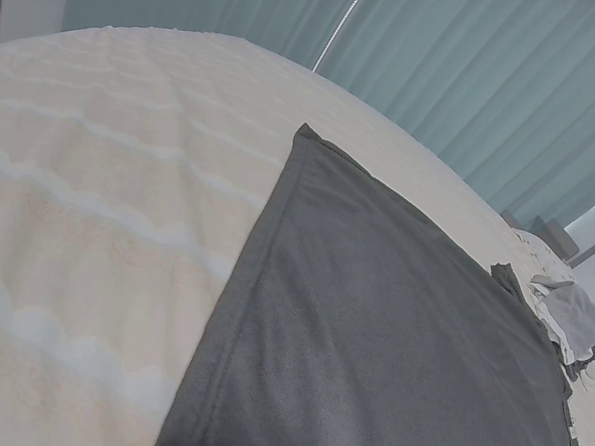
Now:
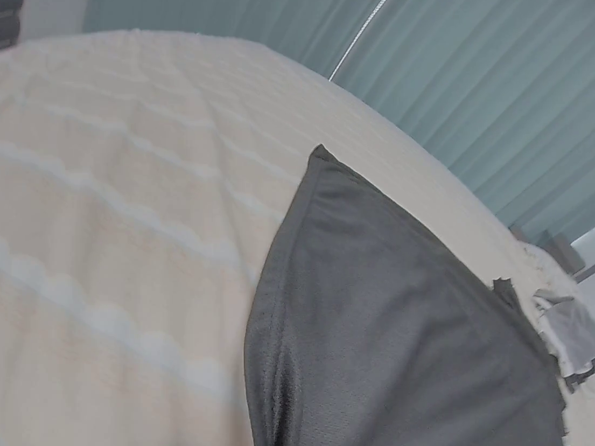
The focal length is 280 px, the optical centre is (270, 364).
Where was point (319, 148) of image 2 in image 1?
[304, 127]
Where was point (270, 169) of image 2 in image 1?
[243, 150]
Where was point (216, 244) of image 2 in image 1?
[171, 229]
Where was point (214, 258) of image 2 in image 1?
[168, 245]
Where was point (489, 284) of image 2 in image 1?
[487, 269]
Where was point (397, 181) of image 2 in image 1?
[386, 165]
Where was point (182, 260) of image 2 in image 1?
[128, 250]
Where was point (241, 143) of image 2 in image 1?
[211, 124]
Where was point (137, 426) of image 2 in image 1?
out of view
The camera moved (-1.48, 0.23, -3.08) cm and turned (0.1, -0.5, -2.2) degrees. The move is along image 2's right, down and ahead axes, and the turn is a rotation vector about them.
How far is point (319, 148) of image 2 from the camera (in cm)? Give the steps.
Same point in image 1: (304, 127)
Lens distortion: too large to triangulate
Depth by eye ≈ 30.1 cm
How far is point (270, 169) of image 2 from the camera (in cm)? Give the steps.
Same point in image 1: (243, 150)
Lens distortion: too large to triangulate
Depth by eye ≈ 24.0 cm
